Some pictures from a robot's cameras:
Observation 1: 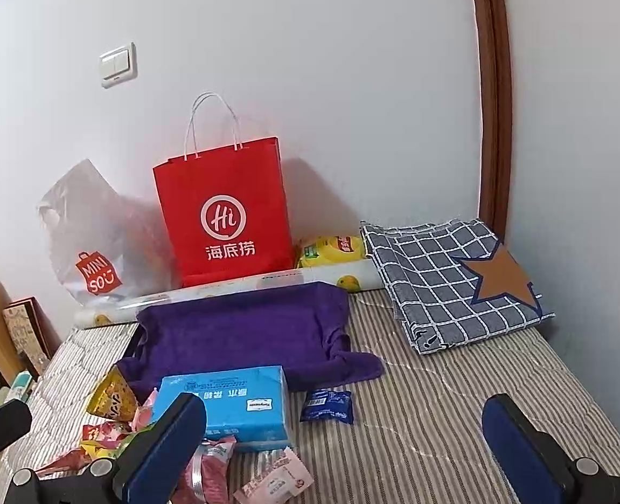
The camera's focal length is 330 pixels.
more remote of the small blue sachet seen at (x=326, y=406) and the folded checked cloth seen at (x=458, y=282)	The folded checked cloth.
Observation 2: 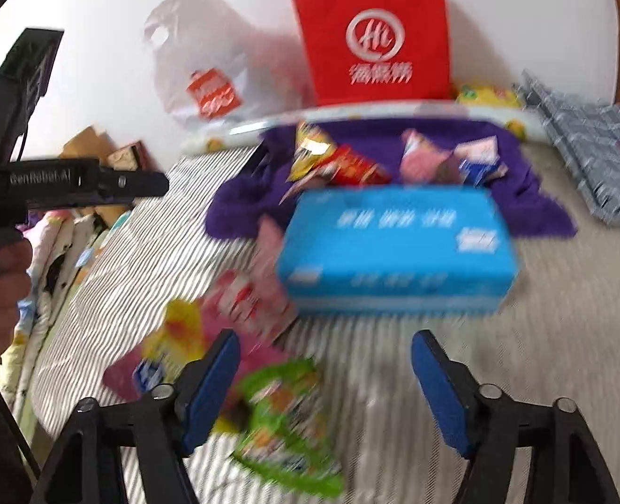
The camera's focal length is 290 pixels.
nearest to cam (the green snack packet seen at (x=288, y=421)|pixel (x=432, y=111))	The green snack packet seen at (x=288, y=421).
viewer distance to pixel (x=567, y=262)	18.8 cm.
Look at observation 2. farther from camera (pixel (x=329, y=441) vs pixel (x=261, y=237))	Pixel (x=261, y=237).
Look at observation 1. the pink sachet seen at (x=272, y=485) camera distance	25.7 cm.
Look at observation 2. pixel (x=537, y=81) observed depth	29.0 cm.
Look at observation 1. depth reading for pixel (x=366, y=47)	58.5 cm.
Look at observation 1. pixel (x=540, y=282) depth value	55.7 cm.
